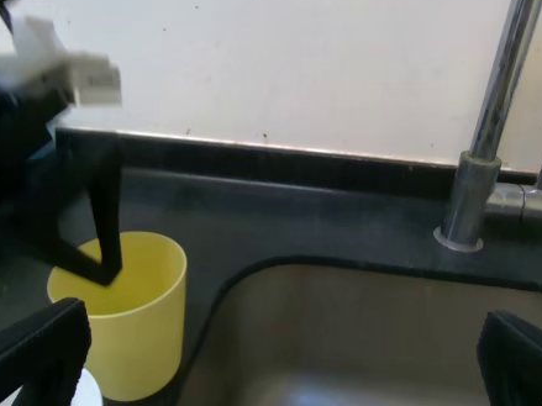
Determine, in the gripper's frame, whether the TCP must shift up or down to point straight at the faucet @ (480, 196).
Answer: Down
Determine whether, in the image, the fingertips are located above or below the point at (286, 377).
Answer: Above
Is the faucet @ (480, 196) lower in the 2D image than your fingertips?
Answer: No
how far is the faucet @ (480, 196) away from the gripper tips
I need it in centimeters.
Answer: Approx. 33.2 centimeters
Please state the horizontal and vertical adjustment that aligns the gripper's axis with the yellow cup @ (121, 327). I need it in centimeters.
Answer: 8.7 centimeters left; 8.5 centimeters down
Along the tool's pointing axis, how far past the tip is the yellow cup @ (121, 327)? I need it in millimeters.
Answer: Approx. 77 millimeters
